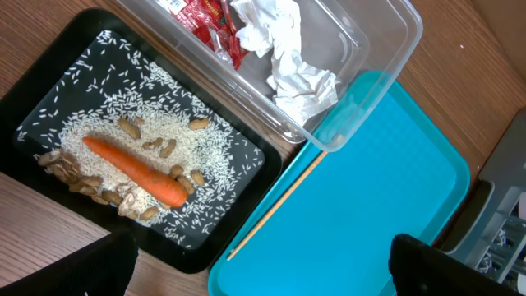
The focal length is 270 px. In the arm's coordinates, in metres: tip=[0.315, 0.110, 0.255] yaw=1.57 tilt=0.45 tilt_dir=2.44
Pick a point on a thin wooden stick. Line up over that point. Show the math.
Thin wooden stick: at (256, 227)
Going straight down, the gripper lands at: (202, 151)
Error right in the image ≈ 0.073 m
Error up in the image ≈ -0.109 m
Image right, in the arm's axes = (cos(yaw), sin(yaw)) = (cos(1.57), sin(1.57)) = (0.001, 1.000)
Image up, in the arm's axes = (-sin(yaw), cos(yaw)) = (-1.000, 0.001)
Move = error right × image right + error up × image up = 0.073 × (0.001, 1.000) + (-0.109) × (-1.000, 0.001) = (0.109, 0.073) m
Target = tip + move = (0.315, 0.110) + (0.109, 0.073) = (0.424, 0.183) m
Distance to move = √(0.109² + 0.073²) = 0.131 m
Lined up to begin with (within 0.02 m)? 0.131 ≥ 0.02, so no
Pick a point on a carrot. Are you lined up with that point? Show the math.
Carrot: at (161, 186)
Going straight down, the gripper lands at: (202, 151)
Error right in the image ≈ -0.049 m
Error up in the image ≈ -0.036 m
Image right, in the arm's axes = (cos(yaw), sin(yaw)) = (cos(1.57), sin(1.57)) = (0.001, 1.000)
Image up, in the arm's axes = (-sin(yaw), cos(yaw)) = (-1.000, 0.001)
Move = error right × image right + error up × image up = -0.049 × (0.001, 1.000) + (-0.036) × (-1.000, 0.001) = (0.036, -0.049) m
Target = tip + move = (0.315, 0.110) + (0.036, -0.049) = (0.351, 0.061) m
Distance to move = √(0.036² + (-0.049)²) = 0.061 m
Lined up (within 0.02 m)? 0.061 ≥ 0.02, so no
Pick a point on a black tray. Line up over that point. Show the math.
Black tray: at (94, 20)
Going straight down, the gripper lands at: (202, 151)
Error right in the image ≈ -0.112 m
Error up in the image ≈ 0.144 m
Image right, in the arm's axes = (cos(yaw), sin(yaw)) = (cos(1.57), sin(1.57)) = (0.001, 1.000)
Image up, in the arm's axes = (-sin(yaw), cos(yaw)) = (-1.000, 0.001)
Move = error right × image right + error up × image up = -0.112 × (0.001, 1.000) + 0.144 × (-1.000, 0.001) = (-0.144, -0.112) m
Target = tip + move = (0.315, 0.110) + (-0.144, -0.112) = (0.171, -0.002) m
Distance to move = √((-0.144)² + (-0.112)²) = 0.182 m
Lined up to begin with (within 0.02 m)? 0.182 ≥ 0.02, so no
